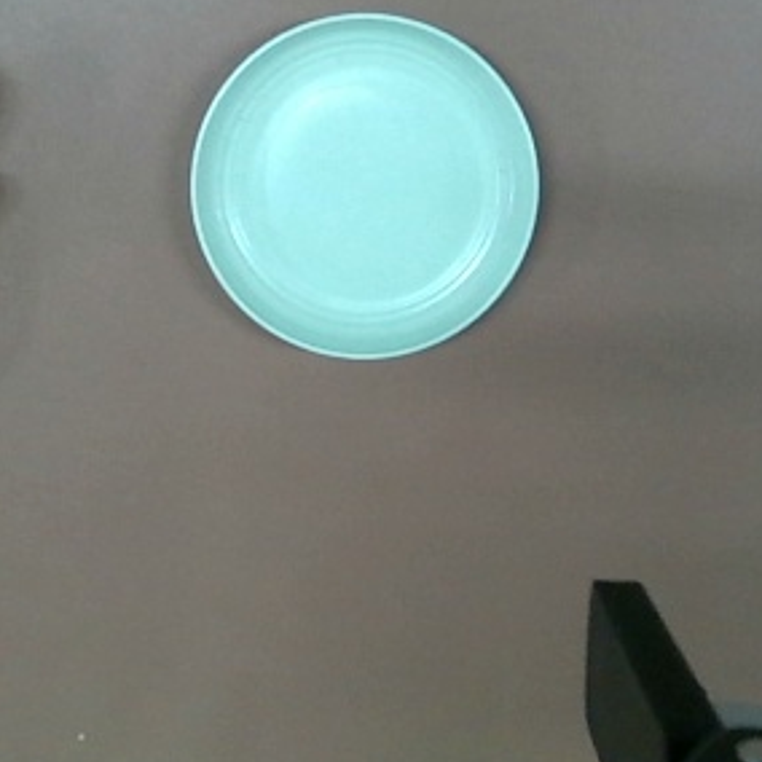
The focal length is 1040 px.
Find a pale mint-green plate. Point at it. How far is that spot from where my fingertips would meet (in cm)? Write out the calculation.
Where the fingertips would meet: at (283, 640), depth ~ 16.4 cm
Pale mint-green plate: at (368, 156), depth ~ 60.6 cm
Forward = object depth - fingertip depth = 60.6 - 16.4 = 44.2 cm
Right of the fingertips ~ 2.2 cm
Down from the fingertips ~ -11.5 cm
Distance = sqrt(forward**2 + right**2 + down**2) = sqrt(44.2**2 + 2.2**2 + (-11.5)**2) = 45.7 cm
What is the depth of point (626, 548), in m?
0.657
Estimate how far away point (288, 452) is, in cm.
64.7
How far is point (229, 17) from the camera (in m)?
0.600
